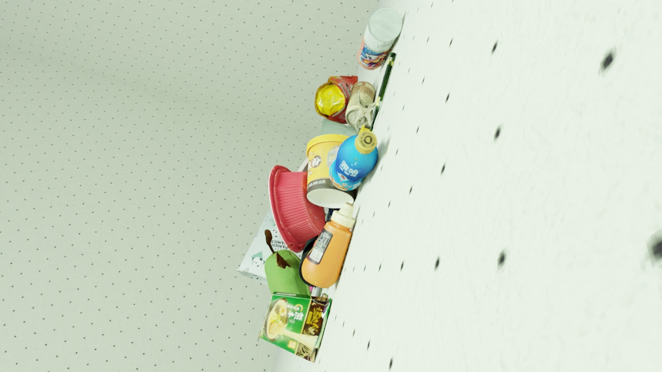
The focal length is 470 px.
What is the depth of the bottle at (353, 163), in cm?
77.8
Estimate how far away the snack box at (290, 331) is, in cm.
85.6
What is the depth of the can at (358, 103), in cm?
111.6
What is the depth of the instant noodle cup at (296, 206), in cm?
99.6
